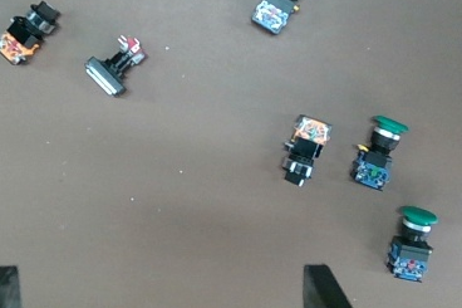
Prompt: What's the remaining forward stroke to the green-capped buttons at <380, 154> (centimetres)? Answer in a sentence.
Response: Along the tool axis, the green-capped buttons at <380, 154> sit beyond the tool tip by 37.2 centimeters.

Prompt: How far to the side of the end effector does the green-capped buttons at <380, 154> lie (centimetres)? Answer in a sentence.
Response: The left/right displacement of the green-capped buttons at <380, 154> relative to the tool tip is 22.1 centimeters right.

